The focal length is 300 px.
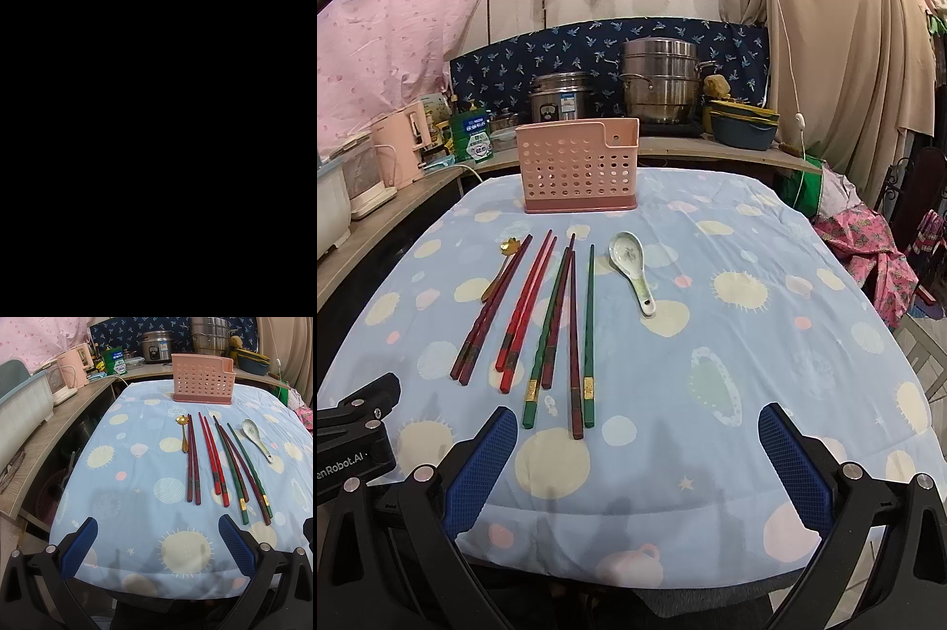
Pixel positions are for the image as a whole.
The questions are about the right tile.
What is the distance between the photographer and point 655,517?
0.153 metres

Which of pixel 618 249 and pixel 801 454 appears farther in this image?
pixel 618 249

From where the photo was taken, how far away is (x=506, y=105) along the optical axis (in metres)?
1.061

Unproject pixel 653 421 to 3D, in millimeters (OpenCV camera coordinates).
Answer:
(15, 75, 202)

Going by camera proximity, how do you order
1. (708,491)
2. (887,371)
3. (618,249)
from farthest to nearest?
(618,249), (887,371), (708,491)

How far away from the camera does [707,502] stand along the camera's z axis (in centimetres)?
15.8

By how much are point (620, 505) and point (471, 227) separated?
17.73 inches

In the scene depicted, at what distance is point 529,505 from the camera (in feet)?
0.510

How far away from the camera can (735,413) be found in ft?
0.673

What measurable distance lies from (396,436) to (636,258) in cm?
30.3

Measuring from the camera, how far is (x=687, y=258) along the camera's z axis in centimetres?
34.6

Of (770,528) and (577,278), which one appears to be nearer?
(770,528)

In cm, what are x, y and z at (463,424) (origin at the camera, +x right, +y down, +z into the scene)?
(-13.1, 8.3, 19.5)

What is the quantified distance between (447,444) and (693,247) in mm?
334

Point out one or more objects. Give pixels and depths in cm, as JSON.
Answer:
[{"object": "chopsticks", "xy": [545, 325], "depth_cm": 26.6}, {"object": "pink holder", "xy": [581, 168], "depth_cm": 40.4}]

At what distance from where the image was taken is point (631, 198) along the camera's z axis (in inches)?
17.73

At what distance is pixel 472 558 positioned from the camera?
123mm

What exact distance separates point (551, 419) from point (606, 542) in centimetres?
9.5
